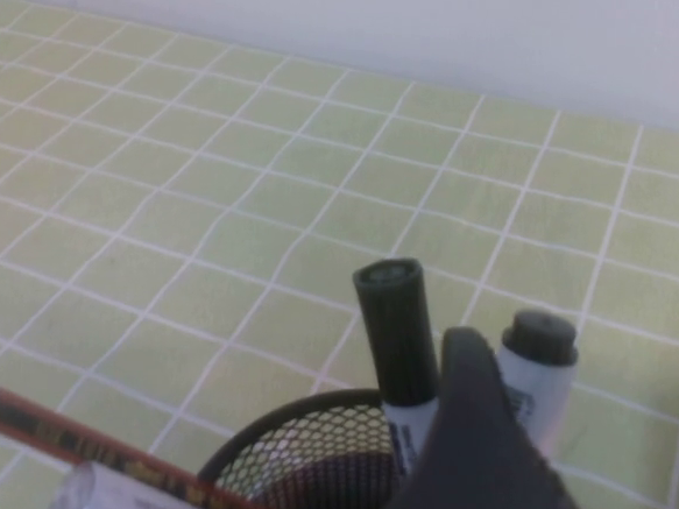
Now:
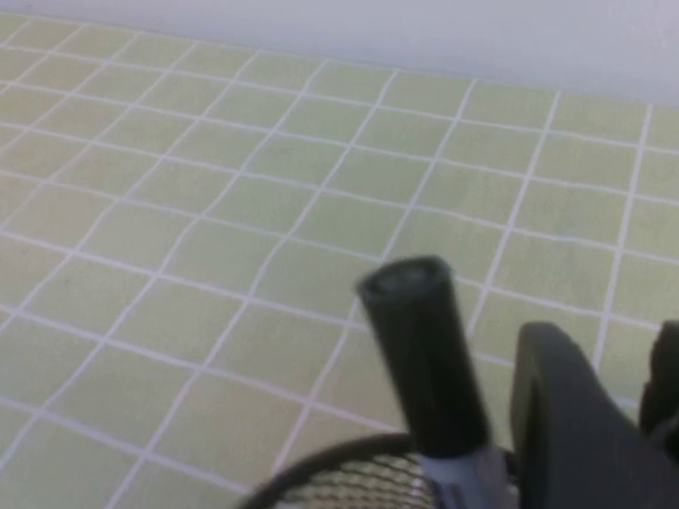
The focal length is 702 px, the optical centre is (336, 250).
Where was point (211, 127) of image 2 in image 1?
[241, 127]
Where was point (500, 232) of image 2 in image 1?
[496, 237]
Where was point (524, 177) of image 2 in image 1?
[521, 189]
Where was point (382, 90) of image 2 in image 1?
[398, 100]
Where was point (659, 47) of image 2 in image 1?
[652, 76]
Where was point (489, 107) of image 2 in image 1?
[495, 122]
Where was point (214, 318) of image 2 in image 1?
[240, 300]
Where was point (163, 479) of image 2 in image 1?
[194, 434]
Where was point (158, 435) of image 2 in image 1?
[190, 397]
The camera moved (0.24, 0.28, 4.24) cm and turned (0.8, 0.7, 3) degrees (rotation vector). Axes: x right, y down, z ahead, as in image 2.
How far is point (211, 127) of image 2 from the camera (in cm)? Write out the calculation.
Match in image 1: (241, 127)
Lens distortion: small
With the camera's turn undone = (241, 127) rotated by (-0.8, -0.7, -3) degrees = (226, 142)
Disparity in x = 226 − 211 = 15 px
Pixels from centre = 226 − 336 = -110 px
Depth = (focal length × move right − pixels from centre × move ahead) / disparity = (702 × 0.24 − (-110) × 4.24) / 15 = (168.48 − (-466.4)) / 15 = 634.88 / 15 = 42.3 cm
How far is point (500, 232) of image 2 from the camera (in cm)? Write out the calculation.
Match in image 1: (496, 237)
Lens distortion: small
With the camera's turn undone = (496, 237) rotated by (-0.8, -0.7, -3) degrees = (486, 239)
Disparity in x = 486 − 500 = -14 px
Pixels from centre = 486 − 336 = 150 px
Depth = (focal length × move right − pixels from centre × move ahead) / disparity = (702 × 0.24 − 150 × 4.24) / (-14) = (168.48 − 636) / (-14) = -467.52 / (-14) = 33.4 cm
